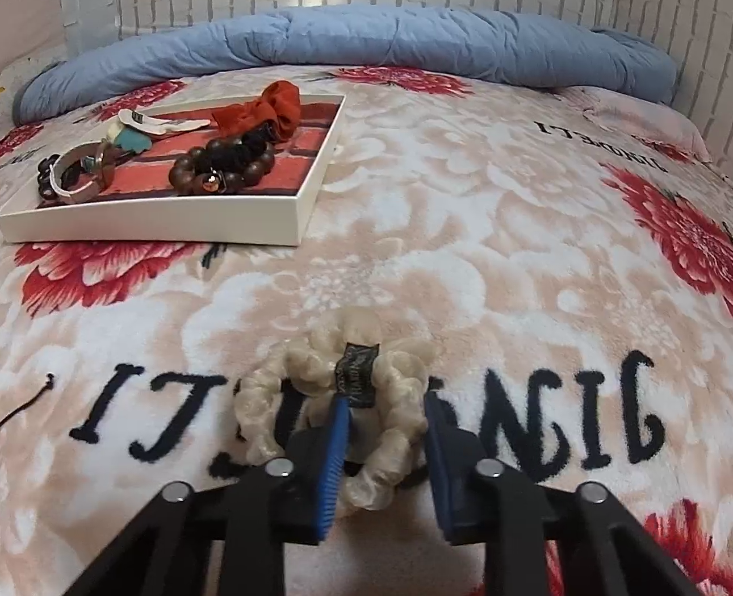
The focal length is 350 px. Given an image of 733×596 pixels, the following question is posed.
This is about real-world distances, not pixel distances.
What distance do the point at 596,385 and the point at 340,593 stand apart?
0.141 meters

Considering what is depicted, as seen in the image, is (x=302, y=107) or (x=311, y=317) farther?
(x=302, y=107)

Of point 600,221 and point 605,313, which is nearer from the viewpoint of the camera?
point 605,313

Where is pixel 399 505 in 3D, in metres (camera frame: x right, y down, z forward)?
(0.011, 0.070, 0.104)

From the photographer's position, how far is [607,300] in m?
0.177

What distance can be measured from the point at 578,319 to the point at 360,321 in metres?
0.118

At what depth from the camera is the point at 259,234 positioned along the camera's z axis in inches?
7.90

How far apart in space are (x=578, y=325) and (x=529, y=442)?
7.9cm

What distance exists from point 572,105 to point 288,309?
77.2 cm

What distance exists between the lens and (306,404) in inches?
5.21

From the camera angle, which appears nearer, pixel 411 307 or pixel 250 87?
pixel 411 307

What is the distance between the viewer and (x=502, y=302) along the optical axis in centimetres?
17.2

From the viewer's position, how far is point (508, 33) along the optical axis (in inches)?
22.88

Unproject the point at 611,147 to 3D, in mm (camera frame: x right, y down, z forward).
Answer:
(395, -252, 431)

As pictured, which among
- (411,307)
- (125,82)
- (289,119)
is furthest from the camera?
(125,82)

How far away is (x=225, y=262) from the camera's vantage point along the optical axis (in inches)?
7.76

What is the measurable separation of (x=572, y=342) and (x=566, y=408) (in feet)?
0.133

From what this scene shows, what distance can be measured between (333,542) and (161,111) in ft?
1.566

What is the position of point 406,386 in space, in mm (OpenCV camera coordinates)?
(13, 29, 114)

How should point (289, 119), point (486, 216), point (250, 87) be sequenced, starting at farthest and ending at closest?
point (250, 87), point (289, 119), point (486, 216)

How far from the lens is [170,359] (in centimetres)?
14.6

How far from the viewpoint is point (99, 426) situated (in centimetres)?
11.5

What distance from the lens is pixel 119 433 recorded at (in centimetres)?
11.5
